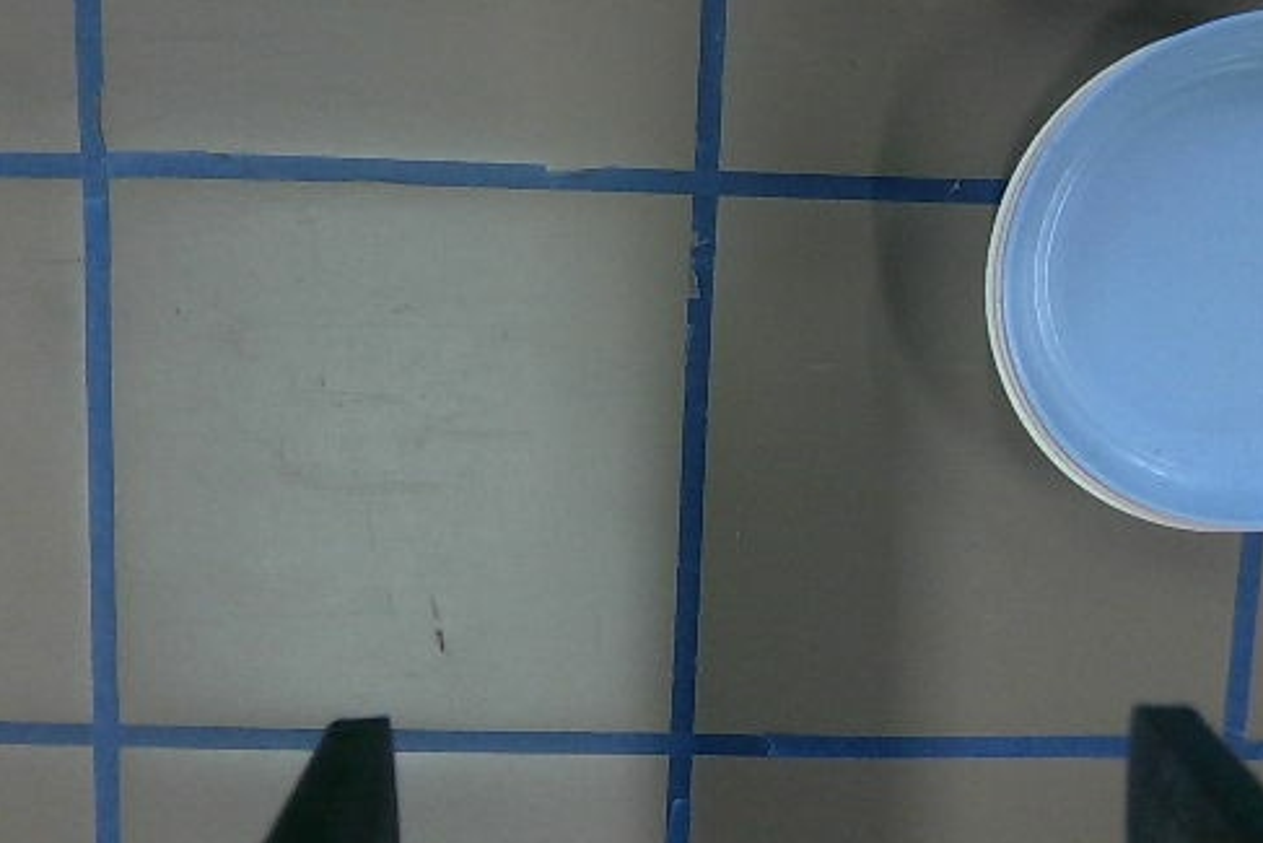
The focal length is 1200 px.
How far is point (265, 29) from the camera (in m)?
0.471
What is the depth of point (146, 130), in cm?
47.5
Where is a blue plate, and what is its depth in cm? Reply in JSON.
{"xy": [1238, 252], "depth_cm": 48.9}
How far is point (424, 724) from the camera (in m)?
0.512
